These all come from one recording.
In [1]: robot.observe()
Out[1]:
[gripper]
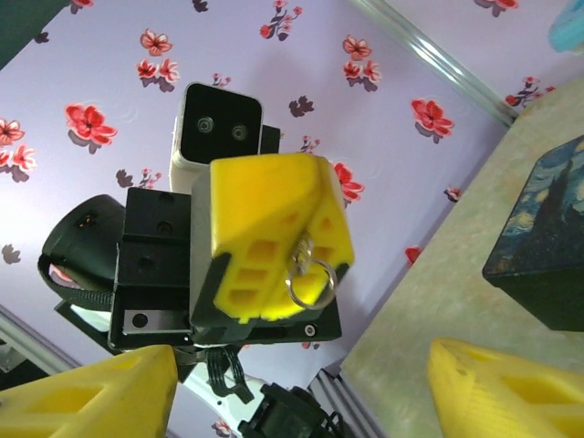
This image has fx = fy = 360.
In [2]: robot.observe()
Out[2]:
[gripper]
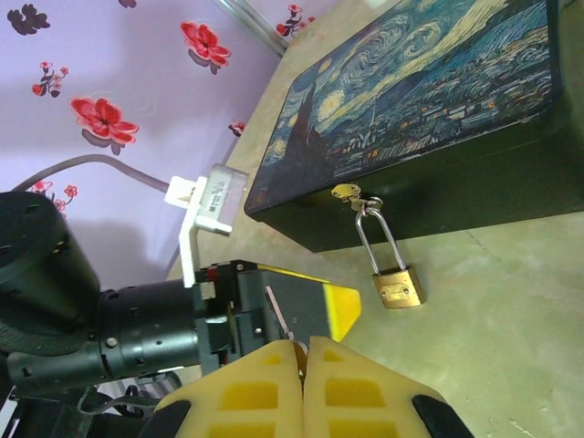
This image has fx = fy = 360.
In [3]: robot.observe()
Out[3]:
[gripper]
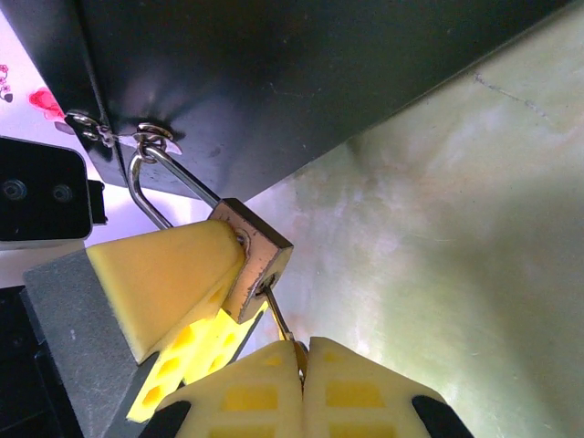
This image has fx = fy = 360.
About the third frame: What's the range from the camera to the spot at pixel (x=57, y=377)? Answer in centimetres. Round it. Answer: 11 cm
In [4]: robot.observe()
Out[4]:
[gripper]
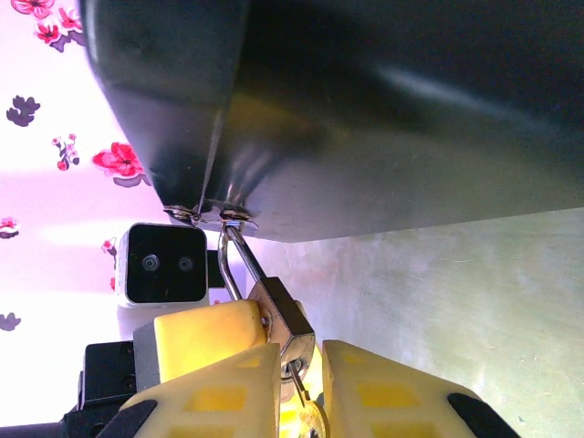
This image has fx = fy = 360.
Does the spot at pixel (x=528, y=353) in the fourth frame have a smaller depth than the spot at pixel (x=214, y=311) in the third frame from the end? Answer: Yep
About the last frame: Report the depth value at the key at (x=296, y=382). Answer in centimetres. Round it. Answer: 11 cm
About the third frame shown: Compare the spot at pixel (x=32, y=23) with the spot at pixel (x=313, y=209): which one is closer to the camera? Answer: The spot at pixel (x=32, y=23)
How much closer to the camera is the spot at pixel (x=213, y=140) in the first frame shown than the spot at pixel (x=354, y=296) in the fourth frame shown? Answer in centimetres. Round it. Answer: 4 cm
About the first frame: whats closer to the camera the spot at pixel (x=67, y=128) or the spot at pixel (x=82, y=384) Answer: The spot at pixel (x=82, y=384)
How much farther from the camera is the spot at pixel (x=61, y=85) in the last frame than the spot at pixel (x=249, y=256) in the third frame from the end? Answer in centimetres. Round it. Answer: 19 cm
